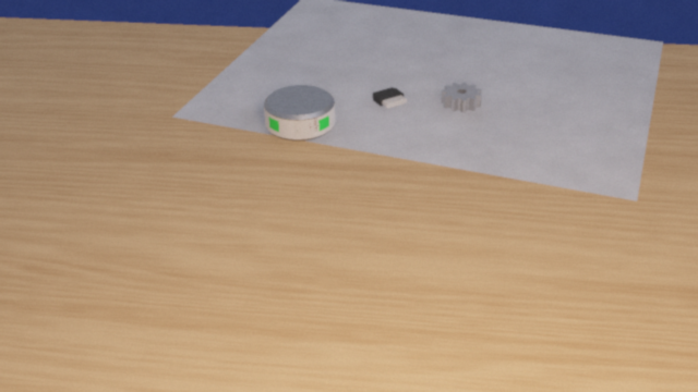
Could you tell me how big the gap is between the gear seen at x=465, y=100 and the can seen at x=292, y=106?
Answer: 0.14 metres
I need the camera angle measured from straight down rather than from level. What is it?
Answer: 56°
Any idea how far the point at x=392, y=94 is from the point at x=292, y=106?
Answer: 0.14 metres
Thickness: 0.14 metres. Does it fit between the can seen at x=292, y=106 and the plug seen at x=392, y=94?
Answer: no
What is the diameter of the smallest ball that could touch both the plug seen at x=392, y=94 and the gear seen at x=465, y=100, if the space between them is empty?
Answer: 0.04 metres
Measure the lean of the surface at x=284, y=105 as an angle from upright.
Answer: 90°
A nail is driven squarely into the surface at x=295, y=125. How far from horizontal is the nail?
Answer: 1°
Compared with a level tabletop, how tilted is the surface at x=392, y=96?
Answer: 5°
